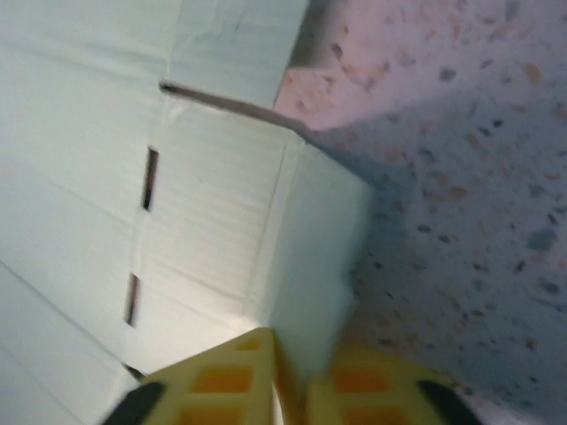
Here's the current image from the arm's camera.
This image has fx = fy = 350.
viewer distance to the spot at pixel 218,48 (centimetres) ... 9.7
the spot at pixel 271,258 camera range (centimetres) ... 9.8
estimated depth of the spot at pixel 400,364 (centimetres) ... 7.0
nearest to cam (the spot at pixel 325,357|the spot at pixel 7,260) ... spot at pixel 325,357
depth reading for the spot at pixel 104,175 (centimetres) ... 12.5
